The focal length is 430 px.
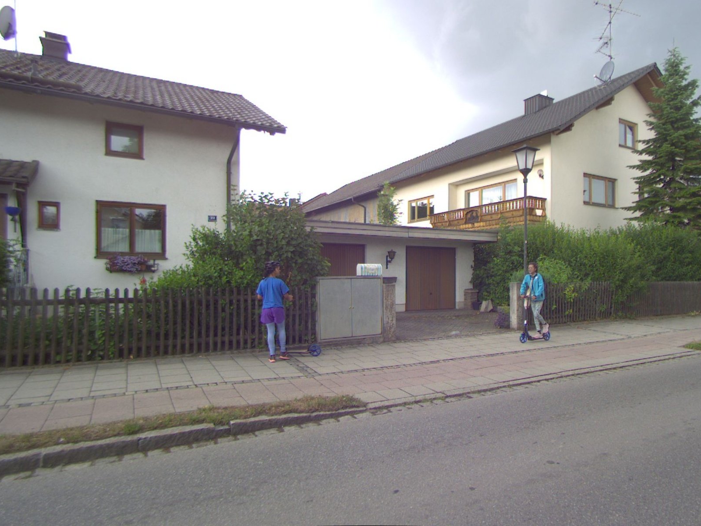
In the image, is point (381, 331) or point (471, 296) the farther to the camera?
point (471, 296)

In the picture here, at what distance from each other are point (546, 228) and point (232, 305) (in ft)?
36.3

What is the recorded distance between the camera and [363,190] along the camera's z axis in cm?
2909

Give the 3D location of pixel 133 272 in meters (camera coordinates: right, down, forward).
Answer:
(-5.10, 0.22, 10.45)

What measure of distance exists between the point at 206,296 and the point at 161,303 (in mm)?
696

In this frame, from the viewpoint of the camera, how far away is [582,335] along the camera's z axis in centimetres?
900

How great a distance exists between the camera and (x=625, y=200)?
19.9 m

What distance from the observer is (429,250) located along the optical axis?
1610 cm

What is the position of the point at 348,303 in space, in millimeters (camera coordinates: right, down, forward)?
(-28, 741, 8122)

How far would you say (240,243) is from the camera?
24.3 feet

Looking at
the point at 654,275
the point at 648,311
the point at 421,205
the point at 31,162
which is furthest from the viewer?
the point at 421,205

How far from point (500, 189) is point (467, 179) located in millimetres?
2386

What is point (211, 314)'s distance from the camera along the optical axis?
286 inches

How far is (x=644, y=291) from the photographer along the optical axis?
12.6 m

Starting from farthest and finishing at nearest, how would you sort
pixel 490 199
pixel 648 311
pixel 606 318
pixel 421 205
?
pixel 421 205 → pixel 490 199 → pixel 648 311 → pixel 606 318

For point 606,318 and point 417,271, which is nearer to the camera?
point 606,318

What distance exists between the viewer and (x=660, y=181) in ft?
55.5

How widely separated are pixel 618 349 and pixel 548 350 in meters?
1.33

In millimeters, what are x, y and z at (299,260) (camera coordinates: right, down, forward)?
(-905, -47, 7687)

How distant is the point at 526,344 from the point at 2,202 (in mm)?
10980

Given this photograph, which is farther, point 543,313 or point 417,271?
point 417,271

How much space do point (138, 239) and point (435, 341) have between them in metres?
7.44

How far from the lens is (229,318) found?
23.4ft
